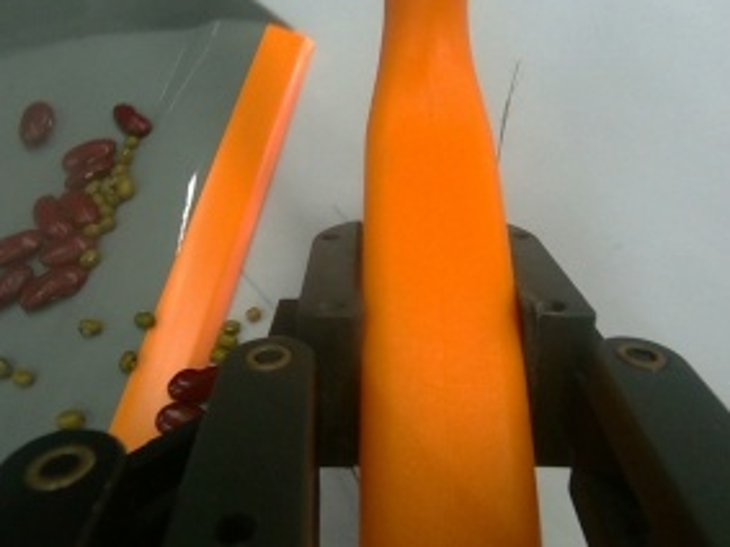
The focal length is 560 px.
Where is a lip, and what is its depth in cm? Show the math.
Pixel: (225, 199)
Endpoints: (187, 231), (247, 254)
Span in the image = √((247 − 187)² + (254 − 231)²) = 64 px
Physical span ≈ 1.8 cm
Distance from the camera = focal length × physical span ÷ span in the image = 560 × 1.8 ÷ 64 = 15.8 cm
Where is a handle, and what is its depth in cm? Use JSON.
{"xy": [439, 248], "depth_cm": 8.7}
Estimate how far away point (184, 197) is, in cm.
16.9
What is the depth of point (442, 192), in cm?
9.2
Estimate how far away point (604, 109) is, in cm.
18.8
